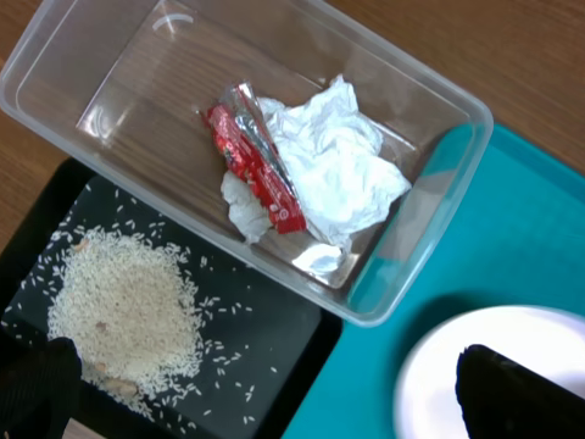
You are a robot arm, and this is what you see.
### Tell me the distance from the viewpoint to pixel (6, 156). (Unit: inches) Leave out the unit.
13.6

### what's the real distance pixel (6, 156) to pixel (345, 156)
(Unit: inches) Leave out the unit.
12.1

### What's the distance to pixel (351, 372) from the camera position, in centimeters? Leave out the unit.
36.6

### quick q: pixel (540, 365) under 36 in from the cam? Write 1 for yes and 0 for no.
1

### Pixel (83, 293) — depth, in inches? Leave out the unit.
13.5

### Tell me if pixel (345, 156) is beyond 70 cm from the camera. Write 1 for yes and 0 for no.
0

